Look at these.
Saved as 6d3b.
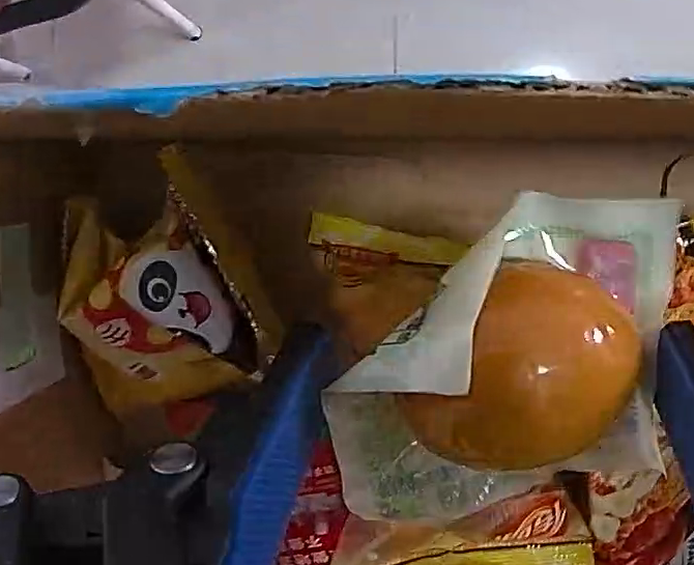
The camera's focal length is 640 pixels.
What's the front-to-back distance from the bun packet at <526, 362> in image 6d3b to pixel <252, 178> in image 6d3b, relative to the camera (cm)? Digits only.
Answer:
9.8
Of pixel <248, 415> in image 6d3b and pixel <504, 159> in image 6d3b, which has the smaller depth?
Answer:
pixel <248, 415> in image 6d3b
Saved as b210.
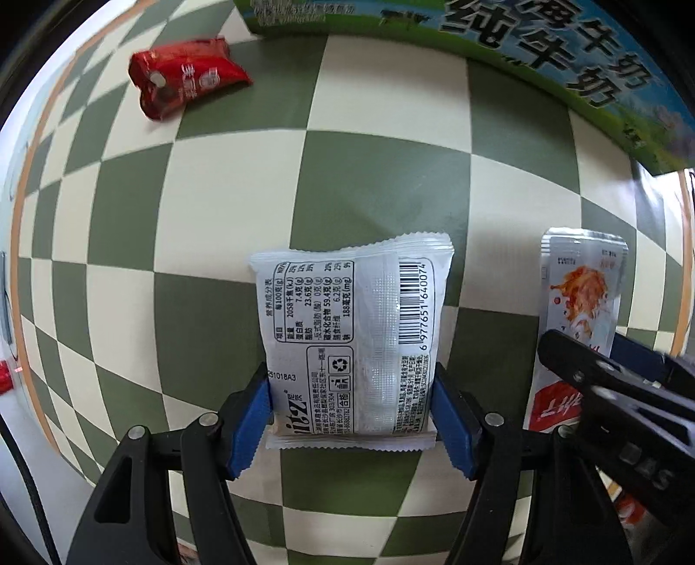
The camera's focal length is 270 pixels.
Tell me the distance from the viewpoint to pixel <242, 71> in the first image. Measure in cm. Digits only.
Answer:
87.3
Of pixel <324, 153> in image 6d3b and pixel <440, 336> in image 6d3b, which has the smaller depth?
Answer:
pixel <440, 336> in image 6d3b
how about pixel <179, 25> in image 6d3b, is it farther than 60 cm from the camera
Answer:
Yes
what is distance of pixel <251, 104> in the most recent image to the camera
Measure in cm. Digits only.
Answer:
9.8
